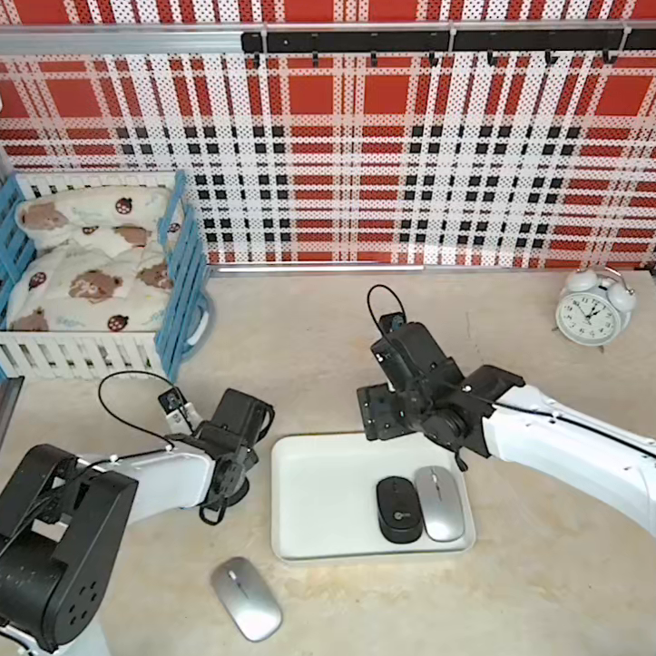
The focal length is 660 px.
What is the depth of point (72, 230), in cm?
115.4
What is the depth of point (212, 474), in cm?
69.8
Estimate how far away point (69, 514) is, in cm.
53.9
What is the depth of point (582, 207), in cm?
118.4
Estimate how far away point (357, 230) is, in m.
1.242
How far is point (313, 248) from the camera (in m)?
1.275
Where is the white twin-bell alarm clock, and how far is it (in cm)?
(594, 309), 106.5 cm
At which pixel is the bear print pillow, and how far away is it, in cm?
(132, 217), 109.5 cm
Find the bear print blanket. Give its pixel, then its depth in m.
(58, 287), 1.088 m
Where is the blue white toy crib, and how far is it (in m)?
(82, 274), 1.091 m
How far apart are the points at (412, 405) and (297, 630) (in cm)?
34.0
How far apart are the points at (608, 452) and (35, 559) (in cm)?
44.6
